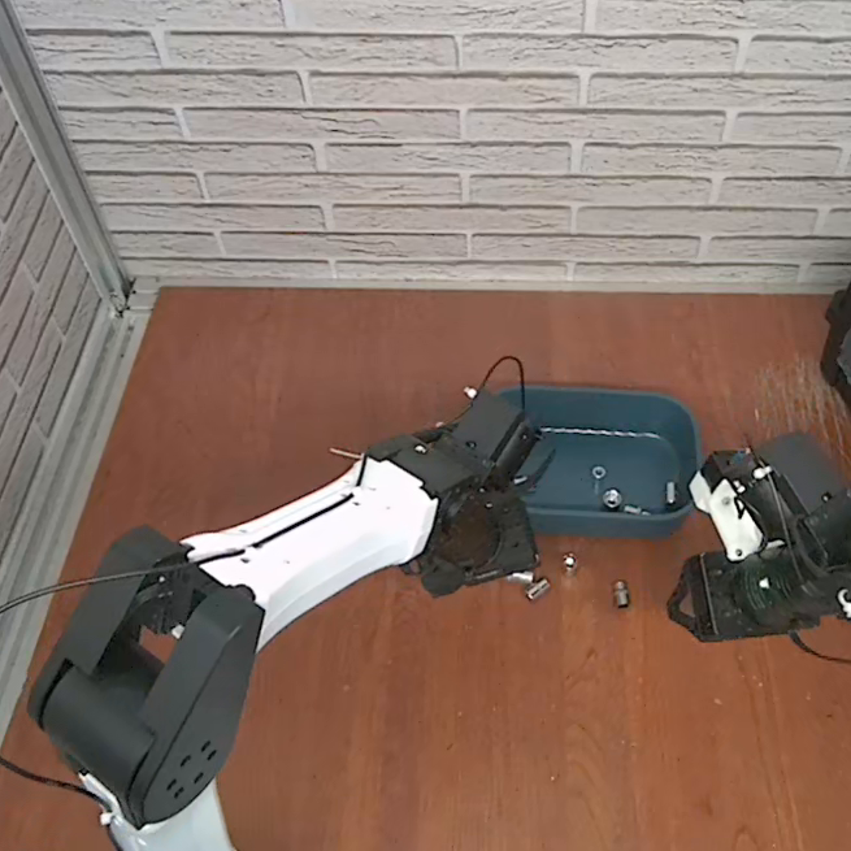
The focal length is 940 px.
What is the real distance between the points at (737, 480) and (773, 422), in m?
0.473
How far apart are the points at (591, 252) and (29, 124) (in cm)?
67.5
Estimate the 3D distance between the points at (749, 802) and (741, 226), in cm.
67.7
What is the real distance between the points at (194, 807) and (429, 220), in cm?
81.2
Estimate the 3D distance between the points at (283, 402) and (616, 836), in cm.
60.1
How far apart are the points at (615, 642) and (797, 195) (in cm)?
59.6
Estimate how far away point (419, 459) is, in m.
0.670
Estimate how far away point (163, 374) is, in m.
1.150
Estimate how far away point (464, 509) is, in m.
0.673
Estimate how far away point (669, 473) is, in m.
1.044
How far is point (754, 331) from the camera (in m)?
1.197
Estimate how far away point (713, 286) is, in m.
1.256
